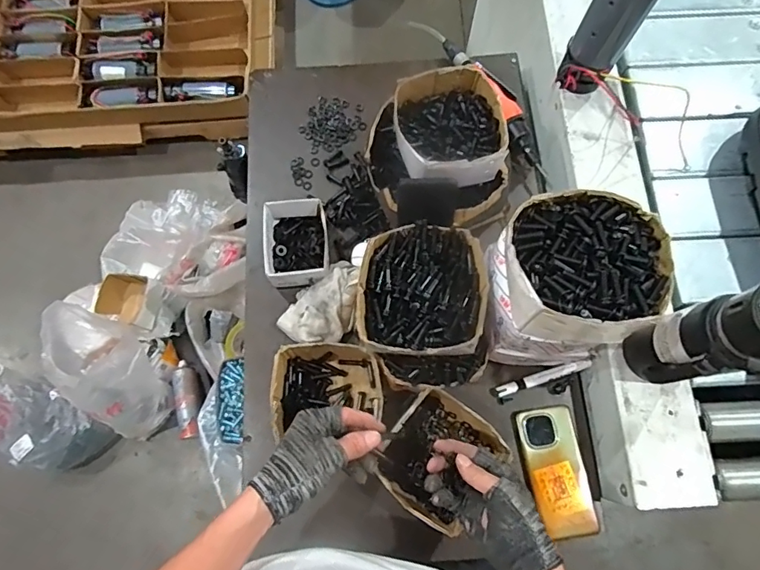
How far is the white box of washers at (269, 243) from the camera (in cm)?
71.7
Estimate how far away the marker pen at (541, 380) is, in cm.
67.2
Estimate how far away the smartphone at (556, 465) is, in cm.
63.8
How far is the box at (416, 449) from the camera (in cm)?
61.9
